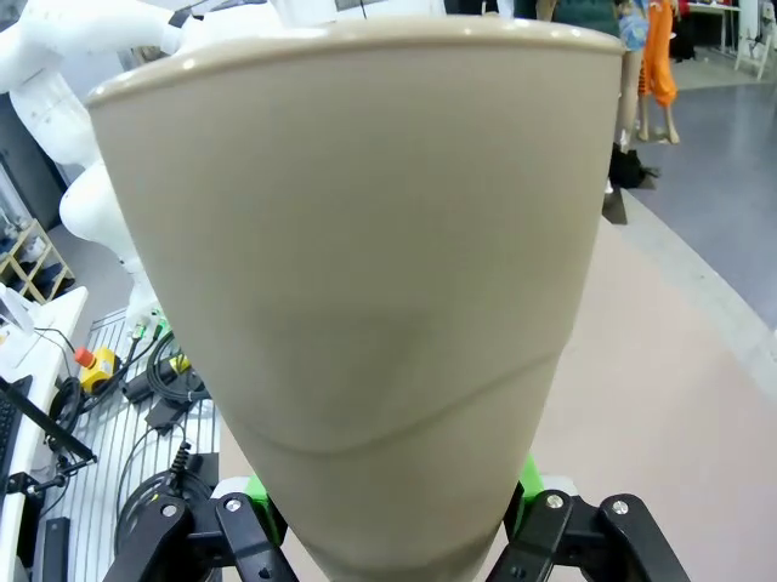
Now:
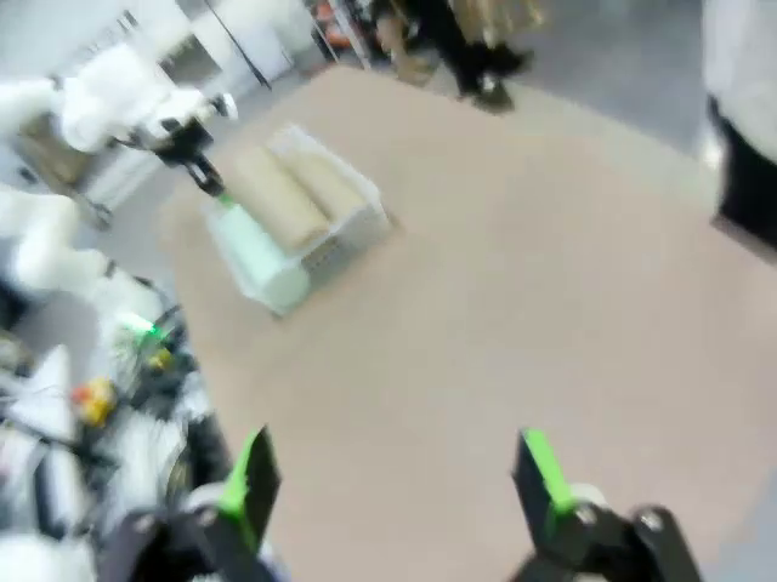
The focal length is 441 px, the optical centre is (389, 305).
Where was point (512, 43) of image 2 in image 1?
[642, 154]
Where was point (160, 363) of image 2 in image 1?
[177, 369]
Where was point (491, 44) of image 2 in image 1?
[624, 147]
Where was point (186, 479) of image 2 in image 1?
hidden
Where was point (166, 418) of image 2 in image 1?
[161, 435]
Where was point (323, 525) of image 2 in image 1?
out of view
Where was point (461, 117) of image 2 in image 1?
[619, 252]
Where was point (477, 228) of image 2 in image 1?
[608, 414]
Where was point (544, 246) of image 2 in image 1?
[674, 470]
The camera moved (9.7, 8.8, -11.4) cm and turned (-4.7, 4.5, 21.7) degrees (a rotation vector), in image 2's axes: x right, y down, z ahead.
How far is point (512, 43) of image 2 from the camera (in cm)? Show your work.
Match in image 1: (642, 154)
Lens distortion: too large to triangulate
Depth by eye ~ 236.9 cm
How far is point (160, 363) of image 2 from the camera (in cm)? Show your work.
Match in image 1: (177, 369)
Lens distortion: too large to triangulate
Depth by eye ~ 85.2 cm
